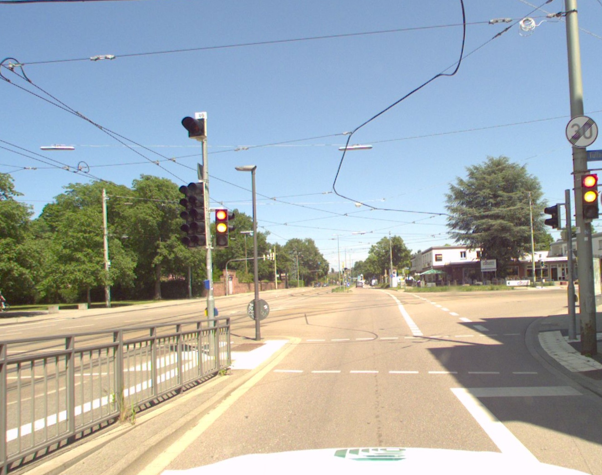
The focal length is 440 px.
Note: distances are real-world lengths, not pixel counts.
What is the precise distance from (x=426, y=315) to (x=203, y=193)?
37.7ft

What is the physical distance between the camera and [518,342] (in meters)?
9.55

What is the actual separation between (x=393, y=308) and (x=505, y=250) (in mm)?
42518

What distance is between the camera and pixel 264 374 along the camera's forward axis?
7473 mm

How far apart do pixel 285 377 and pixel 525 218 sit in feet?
188

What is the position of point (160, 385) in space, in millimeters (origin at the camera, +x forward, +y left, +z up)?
(6756, 2024, -2196)

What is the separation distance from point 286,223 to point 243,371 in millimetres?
21190

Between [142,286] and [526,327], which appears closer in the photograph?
[526,327]

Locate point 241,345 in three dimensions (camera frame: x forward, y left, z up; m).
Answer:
(11.16, 1.41, -2.68)

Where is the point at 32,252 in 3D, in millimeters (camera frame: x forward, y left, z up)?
(31284, 16891, -1117)

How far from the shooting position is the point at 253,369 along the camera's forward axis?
7.94 meters

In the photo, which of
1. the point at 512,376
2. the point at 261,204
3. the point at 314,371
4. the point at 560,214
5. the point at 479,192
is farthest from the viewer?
the point at 479,192

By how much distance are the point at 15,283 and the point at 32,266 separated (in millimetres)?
1387

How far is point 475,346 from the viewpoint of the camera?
934 centimetres

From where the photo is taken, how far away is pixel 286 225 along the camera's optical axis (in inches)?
1129

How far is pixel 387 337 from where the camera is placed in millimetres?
11598

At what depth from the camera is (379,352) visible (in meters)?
9.31

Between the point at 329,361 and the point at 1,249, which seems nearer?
the point at 329,361

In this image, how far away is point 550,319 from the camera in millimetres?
13441

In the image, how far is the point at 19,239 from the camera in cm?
3164

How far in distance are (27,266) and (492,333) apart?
97.2ft

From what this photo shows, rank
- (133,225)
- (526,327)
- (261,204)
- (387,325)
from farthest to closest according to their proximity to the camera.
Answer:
(133,225) → (261,204) → (387,325) → (526,327)
